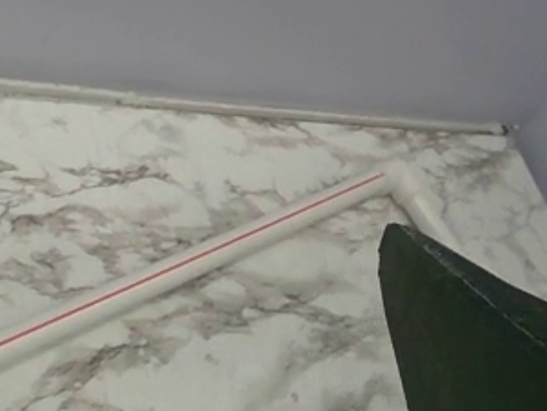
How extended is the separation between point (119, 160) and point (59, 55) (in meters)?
0.108

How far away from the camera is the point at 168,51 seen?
0.714 metres

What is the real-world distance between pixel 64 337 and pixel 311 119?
0.394 meters

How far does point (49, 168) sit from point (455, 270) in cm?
57.7

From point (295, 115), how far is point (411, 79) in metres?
0.139

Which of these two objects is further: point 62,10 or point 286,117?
point 286,117

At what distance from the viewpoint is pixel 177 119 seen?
2.492 ft

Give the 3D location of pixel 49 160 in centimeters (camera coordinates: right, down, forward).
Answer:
(-19.2, -3.8, 65.6)

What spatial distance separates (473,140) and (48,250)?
1.923 feet

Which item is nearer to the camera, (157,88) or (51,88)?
(51,88)

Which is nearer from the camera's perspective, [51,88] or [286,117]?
[51,88]

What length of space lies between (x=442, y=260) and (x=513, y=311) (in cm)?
2.0

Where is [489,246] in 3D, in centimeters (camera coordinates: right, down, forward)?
(23.5, 4.3, 90.9)

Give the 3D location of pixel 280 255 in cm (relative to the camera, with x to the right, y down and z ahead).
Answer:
(0.4, 4.5, 74.1)

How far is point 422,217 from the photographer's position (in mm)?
856

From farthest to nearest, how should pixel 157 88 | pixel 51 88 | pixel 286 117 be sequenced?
pixel 286 117
pixel 157 88
pixel 51 88

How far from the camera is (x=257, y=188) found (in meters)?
0.767

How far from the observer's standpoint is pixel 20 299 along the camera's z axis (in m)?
0.581

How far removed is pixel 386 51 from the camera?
0.817 m

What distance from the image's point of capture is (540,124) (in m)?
1.054

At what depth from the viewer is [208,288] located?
67.9 cm

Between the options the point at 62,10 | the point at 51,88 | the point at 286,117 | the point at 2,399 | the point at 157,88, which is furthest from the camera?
the point at 286,117

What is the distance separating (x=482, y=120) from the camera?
103.0cm
